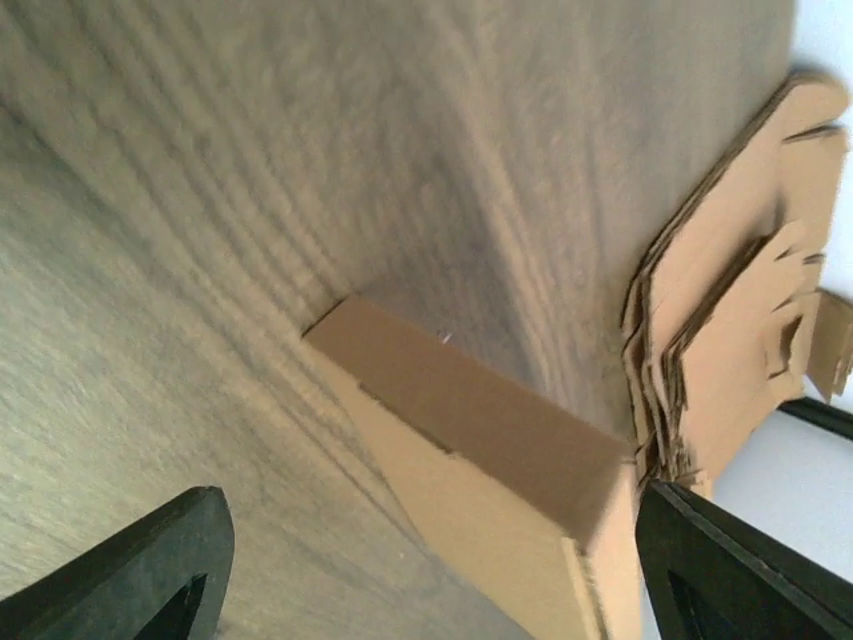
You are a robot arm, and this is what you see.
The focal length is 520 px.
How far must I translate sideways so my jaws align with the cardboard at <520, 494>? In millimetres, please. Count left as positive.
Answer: -23
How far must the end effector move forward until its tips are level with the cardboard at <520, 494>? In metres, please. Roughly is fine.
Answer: 0.04
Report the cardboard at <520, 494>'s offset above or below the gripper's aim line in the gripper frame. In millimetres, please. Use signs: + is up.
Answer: -29
